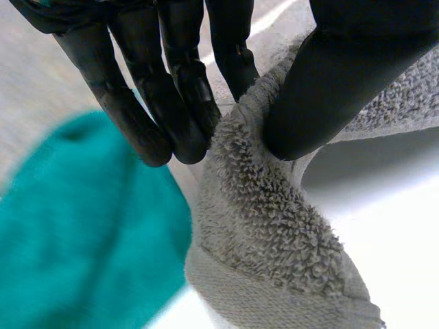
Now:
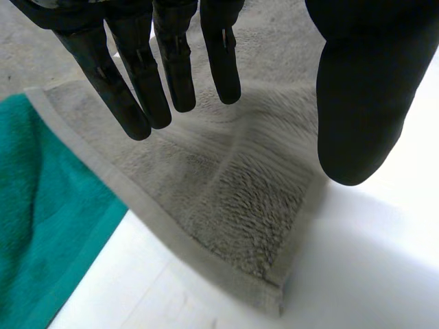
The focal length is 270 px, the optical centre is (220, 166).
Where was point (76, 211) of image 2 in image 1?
[166, 230]
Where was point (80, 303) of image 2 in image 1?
out of view
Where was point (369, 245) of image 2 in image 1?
out of view
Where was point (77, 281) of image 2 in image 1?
[160, 313]
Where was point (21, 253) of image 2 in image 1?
[108, 257]
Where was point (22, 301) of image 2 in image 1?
[105, 311]
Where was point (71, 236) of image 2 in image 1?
[159, 257]
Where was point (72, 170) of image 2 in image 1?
[167, 182]
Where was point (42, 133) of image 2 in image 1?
hidden
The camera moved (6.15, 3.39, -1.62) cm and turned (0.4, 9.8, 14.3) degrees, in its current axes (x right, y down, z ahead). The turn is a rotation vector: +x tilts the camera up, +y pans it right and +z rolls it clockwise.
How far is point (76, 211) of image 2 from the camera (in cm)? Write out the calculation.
Same point in image 1: (166, 230)
Lens distortion: small
Without the rotation = (166, 230) rotated by (-0.4, -9.8, -14.3) degrees = (135, 253)
Disparity in x = 135 - 76 = 59 px
Pixels from centre = 135 - 220 = -85 px
Depth = (focal length * move right - pixels from centre * move ahead) / disparity = (270 * 6.15 - (-85) * (-1.62)) / 59 = (1660.5 - 137.7) / 59 = 1522.8 / 59 = 25.8 cm
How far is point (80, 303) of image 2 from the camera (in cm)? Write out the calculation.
Same point in image 1: out of view, so can't triangulate
Depth by eye ≈ 19.5 cm
